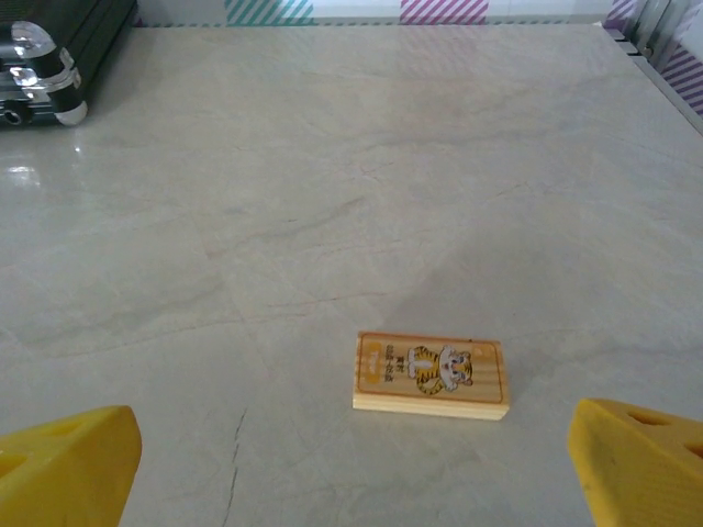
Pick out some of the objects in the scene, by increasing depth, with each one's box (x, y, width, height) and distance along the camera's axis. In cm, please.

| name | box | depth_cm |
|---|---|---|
| wooden tiger block | [353, 333, 157, 88] | 17.2 |
| black case | [0, 0, 136, 125] | 26.5 |

